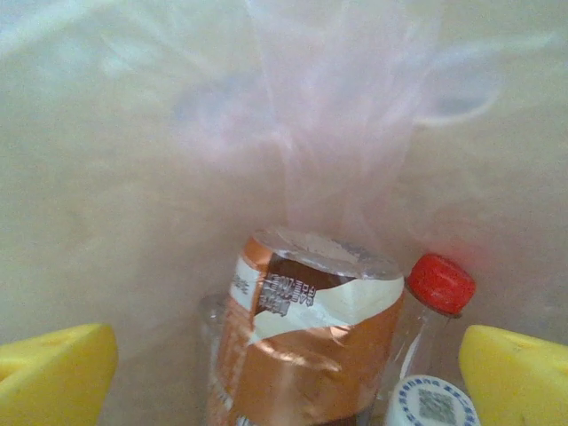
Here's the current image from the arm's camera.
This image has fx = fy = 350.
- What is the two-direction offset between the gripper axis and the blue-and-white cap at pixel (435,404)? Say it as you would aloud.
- right by five centimetres and down by three centimetres
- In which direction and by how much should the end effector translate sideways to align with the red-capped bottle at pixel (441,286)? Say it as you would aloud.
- right by eight centimetres
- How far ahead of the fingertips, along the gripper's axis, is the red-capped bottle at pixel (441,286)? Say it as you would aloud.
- seven centimetres
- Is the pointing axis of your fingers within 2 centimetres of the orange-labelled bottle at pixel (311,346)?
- yep
